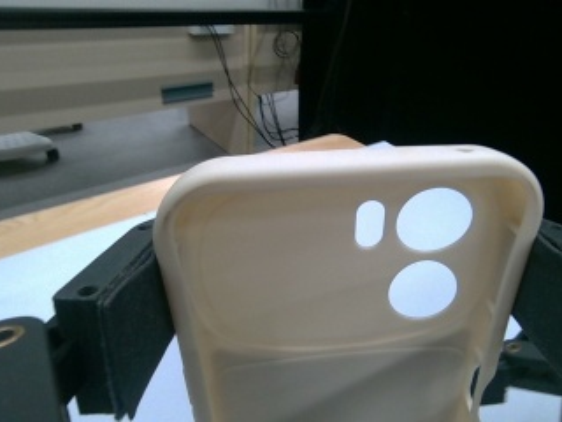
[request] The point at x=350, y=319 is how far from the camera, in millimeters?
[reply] The camera is separated from the point at x=350, y=319 by 90 millimeters.
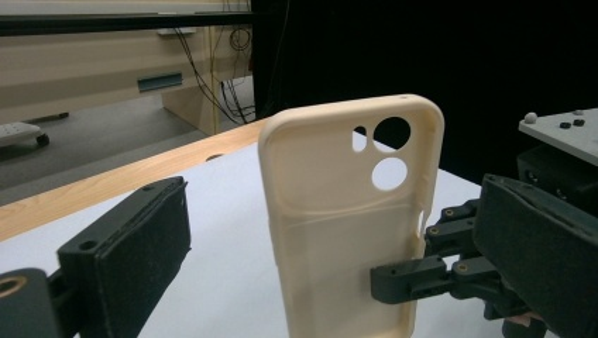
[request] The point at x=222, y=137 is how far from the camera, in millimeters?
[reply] The camera is separated from the point at x=222, y=137 by 591 millimeters.
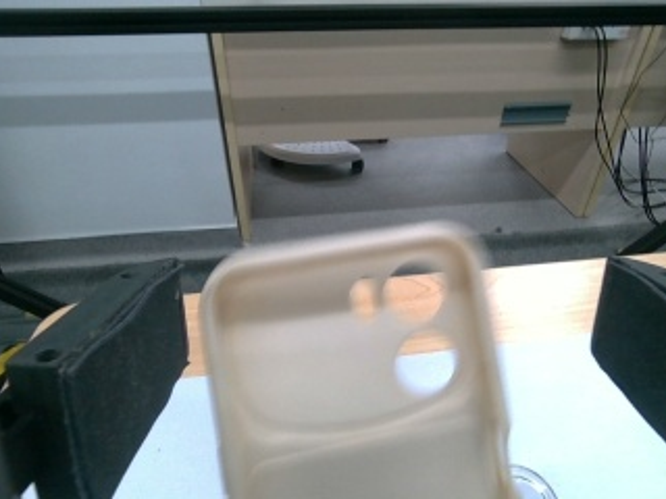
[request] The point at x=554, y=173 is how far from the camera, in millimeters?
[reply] The camera is separated from the point at x=554, y=173 by 1709 millimeters.
